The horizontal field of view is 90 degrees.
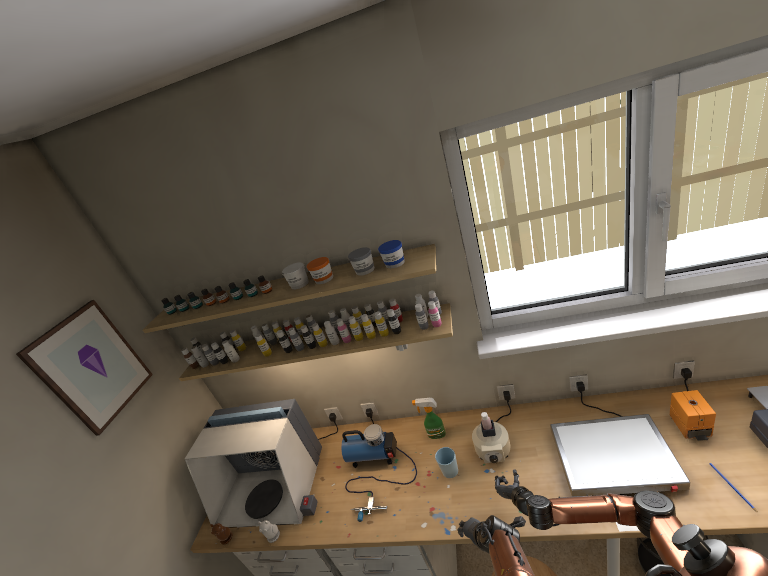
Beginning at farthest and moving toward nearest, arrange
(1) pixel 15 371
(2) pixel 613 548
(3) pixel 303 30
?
1. (2) pixel 613 548
2. (1) pixel 15 371
3. (3) pixel 303 30

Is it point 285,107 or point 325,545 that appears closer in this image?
point 285,107

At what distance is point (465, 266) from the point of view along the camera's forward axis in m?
1.40

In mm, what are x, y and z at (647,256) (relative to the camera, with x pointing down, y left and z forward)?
(-112, -933, 1349)

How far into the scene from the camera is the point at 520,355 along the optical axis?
1.58 m

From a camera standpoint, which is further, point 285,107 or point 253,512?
point 253,512

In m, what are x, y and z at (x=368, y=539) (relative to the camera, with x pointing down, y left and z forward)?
(0.928, 0.057, 1.406)

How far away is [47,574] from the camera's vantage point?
1123 millimetres

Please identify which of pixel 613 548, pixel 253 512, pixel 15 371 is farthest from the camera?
pixel 253 512

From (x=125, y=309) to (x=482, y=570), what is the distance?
210.8 cm

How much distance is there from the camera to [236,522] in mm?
1617

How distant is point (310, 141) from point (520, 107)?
646 millimetres

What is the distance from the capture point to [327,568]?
1.59 metres

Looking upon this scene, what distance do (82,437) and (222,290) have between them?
0.66 m

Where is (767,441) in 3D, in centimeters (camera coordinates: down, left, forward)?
(50.8, -127.0, 126.3)

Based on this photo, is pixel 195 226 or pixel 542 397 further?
pixel 542 397

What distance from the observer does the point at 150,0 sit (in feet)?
1.58

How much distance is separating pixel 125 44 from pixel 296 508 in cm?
156.4

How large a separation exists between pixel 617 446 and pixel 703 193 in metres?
4.55

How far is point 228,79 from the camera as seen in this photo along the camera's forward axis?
1155 mm

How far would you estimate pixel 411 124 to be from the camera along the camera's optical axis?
3.826 feet

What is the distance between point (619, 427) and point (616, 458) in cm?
13.8

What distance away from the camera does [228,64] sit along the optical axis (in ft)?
3.72
